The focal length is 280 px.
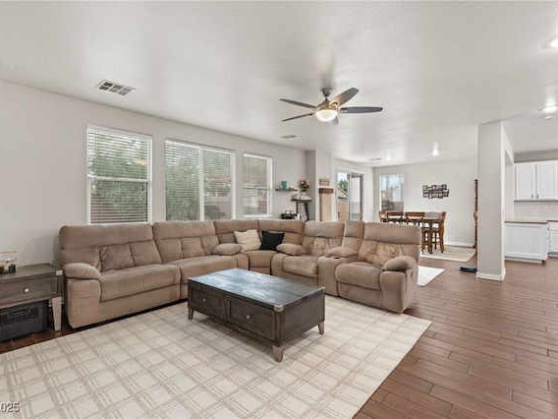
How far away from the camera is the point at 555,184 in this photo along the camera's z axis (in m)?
7.06

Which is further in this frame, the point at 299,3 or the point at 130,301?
the point at 130,301

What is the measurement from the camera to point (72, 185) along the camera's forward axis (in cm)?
377

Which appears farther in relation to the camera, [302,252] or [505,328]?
[302,252]

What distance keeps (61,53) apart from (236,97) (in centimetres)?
187

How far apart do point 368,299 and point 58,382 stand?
3.21 metres

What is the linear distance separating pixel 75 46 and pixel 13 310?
103 inches

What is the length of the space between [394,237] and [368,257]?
46cm

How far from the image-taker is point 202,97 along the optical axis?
3.77 m

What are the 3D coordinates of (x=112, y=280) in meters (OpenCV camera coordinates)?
(-1.88, 0.80, 3.14)

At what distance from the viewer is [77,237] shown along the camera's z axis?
3475 mm

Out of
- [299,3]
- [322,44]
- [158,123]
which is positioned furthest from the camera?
[158,123]

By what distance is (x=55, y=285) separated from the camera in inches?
116

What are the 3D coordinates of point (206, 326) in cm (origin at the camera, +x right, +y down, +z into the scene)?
(-80, 128, 308)

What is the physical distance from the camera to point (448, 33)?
7.67 feet

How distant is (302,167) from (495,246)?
441 centimetres

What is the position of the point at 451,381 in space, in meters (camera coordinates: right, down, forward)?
(1.30, 1.29, 2.11)

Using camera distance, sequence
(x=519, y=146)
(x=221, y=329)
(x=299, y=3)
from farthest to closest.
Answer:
(x=519, y=146)
(x=221, y=329)
(x=299, y=3)

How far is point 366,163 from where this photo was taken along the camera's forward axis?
9878 millimetres

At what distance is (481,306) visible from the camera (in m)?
3.65

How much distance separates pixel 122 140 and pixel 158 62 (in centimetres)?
194

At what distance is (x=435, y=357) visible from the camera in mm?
2449

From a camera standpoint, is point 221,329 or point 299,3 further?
point 221,329
